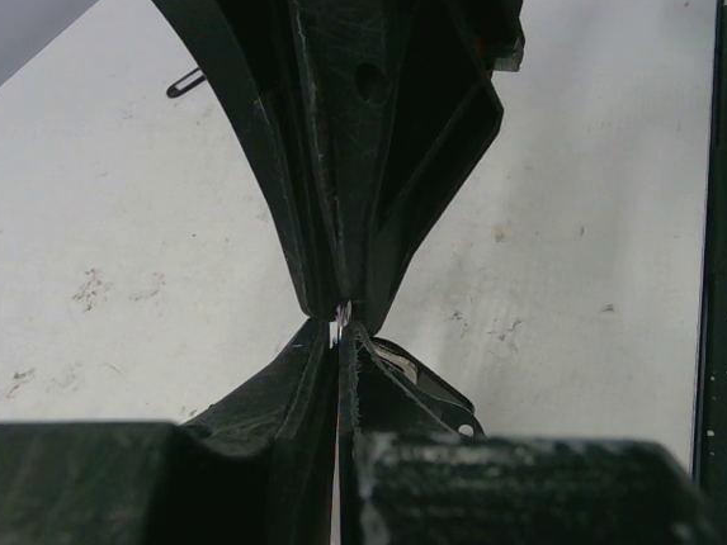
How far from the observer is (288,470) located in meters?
0.066

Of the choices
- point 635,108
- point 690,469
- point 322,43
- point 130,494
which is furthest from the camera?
point 635,108

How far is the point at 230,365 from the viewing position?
0.295 m

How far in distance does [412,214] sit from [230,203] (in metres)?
0.242

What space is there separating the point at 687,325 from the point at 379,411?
217 millimetres

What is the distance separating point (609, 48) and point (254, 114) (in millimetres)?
340

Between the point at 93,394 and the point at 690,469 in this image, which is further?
the point at 93,394

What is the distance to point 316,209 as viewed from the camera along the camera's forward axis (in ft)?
0.460

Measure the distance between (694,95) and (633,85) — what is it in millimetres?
36

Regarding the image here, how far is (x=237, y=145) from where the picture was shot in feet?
1.383

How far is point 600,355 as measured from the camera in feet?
0.814

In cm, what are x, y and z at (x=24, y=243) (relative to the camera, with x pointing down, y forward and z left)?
(-2.2, 41.4, 25.9)

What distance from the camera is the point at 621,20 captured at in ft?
1.306

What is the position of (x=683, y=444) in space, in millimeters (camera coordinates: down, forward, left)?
(68, 217, -126)

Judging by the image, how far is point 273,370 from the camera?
10.3 centimetres

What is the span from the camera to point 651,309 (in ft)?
0.838

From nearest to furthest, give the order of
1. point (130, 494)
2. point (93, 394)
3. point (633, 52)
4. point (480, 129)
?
point (130, 494), point (480, 129), point (93, 394), point (633, 52)

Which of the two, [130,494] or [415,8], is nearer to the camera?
[130,494]

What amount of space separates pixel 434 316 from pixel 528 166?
4.60 inches

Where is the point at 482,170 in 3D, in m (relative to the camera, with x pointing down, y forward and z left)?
(-0.063, 0.339, -0.073)

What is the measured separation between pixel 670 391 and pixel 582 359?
0.036m

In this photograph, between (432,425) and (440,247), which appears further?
(440,247)

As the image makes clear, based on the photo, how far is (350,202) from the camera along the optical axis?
5.29 inches
